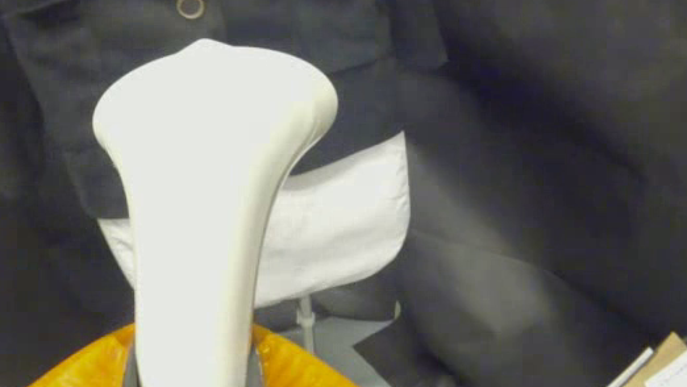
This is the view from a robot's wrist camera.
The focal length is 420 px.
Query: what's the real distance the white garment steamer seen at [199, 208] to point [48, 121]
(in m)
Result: approx. 0.306 m
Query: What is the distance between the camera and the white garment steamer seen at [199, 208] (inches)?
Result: approx. 4.6 in
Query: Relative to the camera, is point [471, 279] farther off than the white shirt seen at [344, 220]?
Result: yes
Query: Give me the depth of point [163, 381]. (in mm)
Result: approx. 100 mm
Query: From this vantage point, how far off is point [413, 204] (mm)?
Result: approx. 902 mm
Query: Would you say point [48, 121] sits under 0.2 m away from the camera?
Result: no
